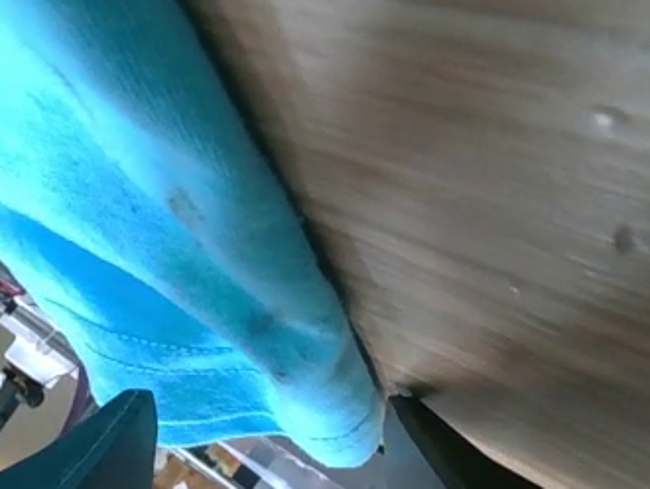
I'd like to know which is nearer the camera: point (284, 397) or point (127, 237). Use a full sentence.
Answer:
Between point (284, 397) and point (127, 237), the one that comes first in depth is point (127, 237).
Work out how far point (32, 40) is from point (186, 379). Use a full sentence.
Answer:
The distance from point (32, 40) to point (186, 379) is 3.5 inches.
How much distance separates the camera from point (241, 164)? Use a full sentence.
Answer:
Point (241, 164) is at a depth of 3.6 inches.
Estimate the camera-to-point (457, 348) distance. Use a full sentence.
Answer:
The camera is separated from point (457, 348) by 4.2 inches.
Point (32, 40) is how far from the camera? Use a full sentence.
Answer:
Point (32, 40) is at a depth of 3.3 inches.
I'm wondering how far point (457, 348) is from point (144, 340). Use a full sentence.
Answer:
Taking depth into account, point (144, 340) and point (457, 348) are 2.8 inches apart.
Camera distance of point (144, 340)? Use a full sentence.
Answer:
From where the picture was taken, point (144, 340) is about 6.1 inches away.
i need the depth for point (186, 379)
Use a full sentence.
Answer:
Point (186, 379) is at a depth of 6.1 inches.
